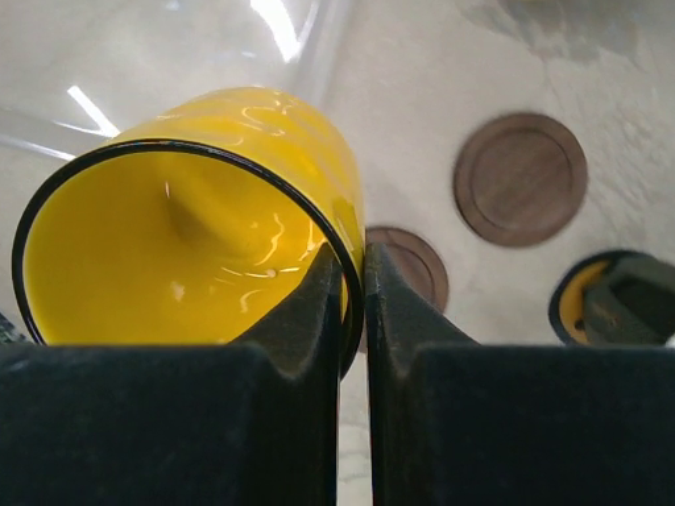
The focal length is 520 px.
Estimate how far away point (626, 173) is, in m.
0.349
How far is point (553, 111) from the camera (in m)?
0.340
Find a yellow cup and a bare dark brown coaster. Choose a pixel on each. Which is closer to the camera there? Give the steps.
Yellow cup: pixel (169, 236), depth ≈ 18.4 cm
Bare dark brown coaster: pixel (418, 261), depth ≈ 34.8 cm
Comparison: 18.4 < 34.8
Closer: yellow cup
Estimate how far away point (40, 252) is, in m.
0.131
